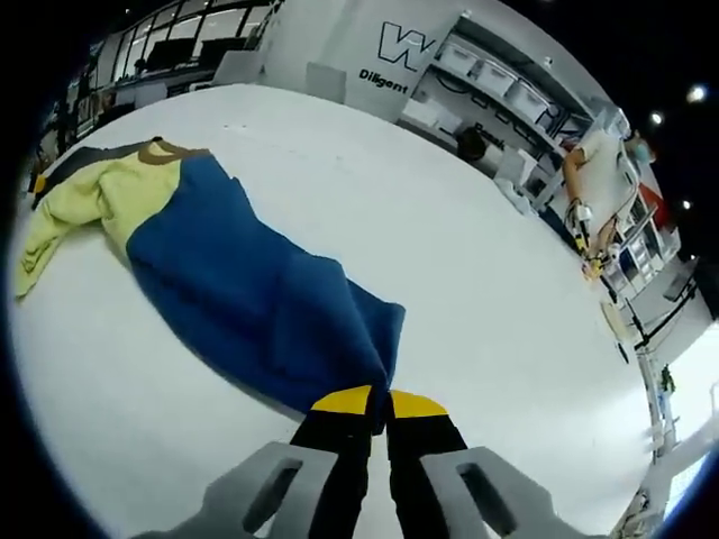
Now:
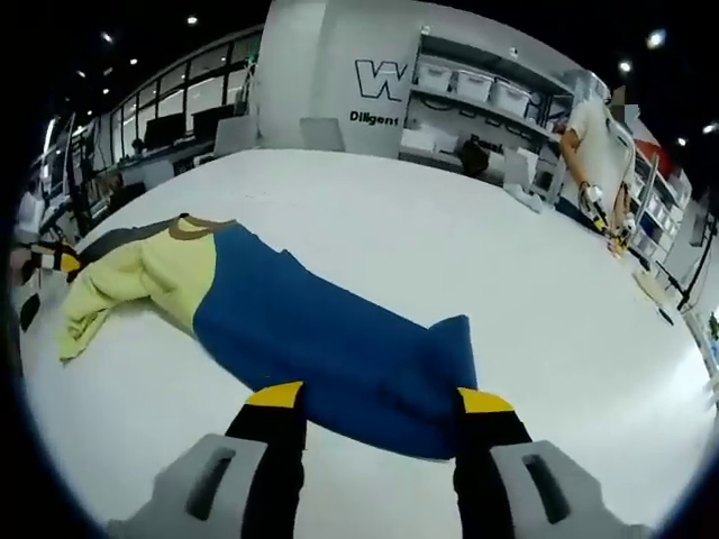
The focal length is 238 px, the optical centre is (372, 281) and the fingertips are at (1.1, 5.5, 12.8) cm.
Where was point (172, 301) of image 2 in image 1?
[116, 227]
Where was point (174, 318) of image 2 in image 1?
[115, 246]
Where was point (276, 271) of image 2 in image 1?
[226, 205]
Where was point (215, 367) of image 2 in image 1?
[142, 302]
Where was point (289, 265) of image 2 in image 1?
[239, 202]
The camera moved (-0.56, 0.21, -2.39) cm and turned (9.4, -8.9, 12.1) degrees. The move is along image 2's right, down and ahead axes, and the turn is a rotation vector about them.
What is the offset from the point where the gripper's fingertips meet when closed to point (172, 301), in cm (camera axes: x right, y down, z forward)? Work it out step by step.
Same point in image 1: (116, 227)
Lens distortion: too large to triangulate
Depth by eye ~ 15.0 cm
Right of the camera ~ -17.2 cm
Down from the camera ~ 1.7 cm
Offset = (right, down, depth) - fingertips = (-17.2, 1.7, 15.0) - (1.1, 5.5, 12.8) = (-18.3, -3.8, 2.2) cm
Would closing now pinch that exact spot? no
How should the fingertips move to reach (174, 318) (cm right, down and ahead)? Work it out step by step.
Same point in image 1: (115, 246)
Lens distortion: too large to triangulate
Depth by eye ~ 15.8 cm
Right of the camera ~ -18.0 cm
Down from the camera ~ 3.3 cm
Offset = (right, down, depth) - fingertips = (-18.0, 3.3, 15.8) - (1.1, 5.5, 12.8) = (-19.1, -2.2, 3.0) cm
Would closing now pinch that exact spot? no
